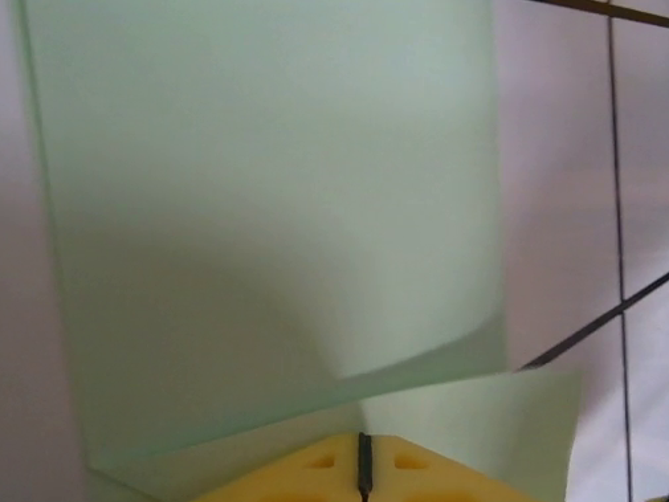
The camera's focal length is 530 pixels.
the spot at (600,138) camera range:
166 mm
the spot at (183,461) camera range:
80 mm
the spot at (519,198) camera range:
137 mm
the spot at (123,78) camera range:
74 mm
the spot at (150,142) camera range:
76 mm
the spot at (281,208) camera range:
91 mm
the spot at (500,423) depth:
135 mm
